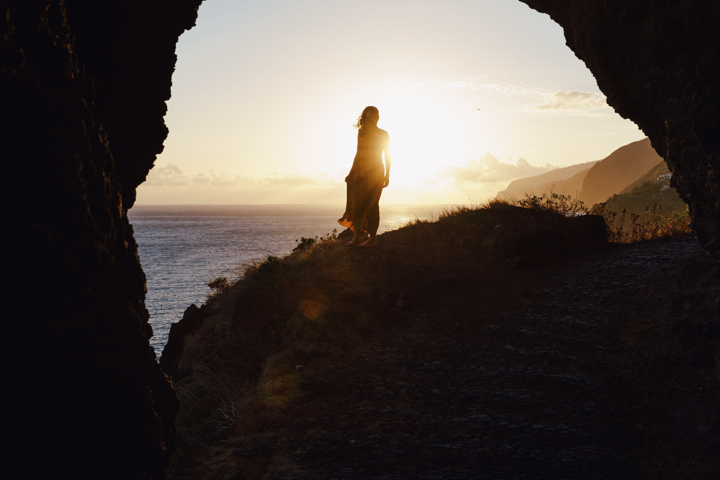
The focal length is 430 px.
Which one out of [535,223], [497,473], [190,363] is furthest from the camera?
[535,223]

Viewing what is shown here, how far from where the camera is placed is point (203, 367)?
21.1ft

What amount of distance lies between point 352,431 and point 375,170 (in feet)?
19.8

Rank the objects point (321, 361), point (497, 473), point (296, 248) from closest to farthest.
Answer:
point (497, 473)
point (321, 361)
point (296, 248)

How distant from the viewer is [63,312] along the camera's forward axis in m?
1.87

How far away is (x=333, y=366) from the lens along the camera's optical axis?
5.78 metres

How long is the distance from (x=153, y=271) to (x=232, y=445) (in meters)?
37.5

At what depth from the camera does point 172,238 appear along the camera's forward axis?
72.0 meters

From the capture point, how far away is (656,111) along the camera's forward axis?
15.7 feet

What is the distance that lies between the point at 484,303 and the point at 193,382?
472 cm

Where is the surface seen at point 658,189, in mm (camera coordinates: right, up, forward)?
(33637, 5754, 48116)

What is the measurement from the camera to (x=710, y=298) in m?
4.72

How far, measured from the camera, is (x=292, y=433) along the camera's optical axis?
4249 mm

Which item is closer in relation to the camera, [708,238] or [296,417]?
[708,238]

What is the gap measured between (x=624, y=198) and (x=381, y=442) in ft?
190

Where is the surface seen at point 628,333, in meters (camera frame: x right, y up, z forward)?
(3.46, -1.19, 5.50)

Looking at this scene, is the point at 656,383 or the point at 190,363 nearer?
the point at 656,383

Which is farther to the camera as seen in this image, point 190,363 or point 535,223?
point 535,223

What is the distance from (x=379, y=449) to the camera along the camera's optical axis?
148 inches

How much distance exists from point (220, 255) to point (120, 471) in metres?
48.9

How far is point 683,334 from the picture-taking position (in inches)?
180

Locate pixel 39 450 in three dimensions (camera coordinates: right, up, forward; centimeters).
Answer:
(-133, -88, 178)

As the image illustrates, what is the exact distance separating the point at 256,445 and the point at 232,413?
93cm
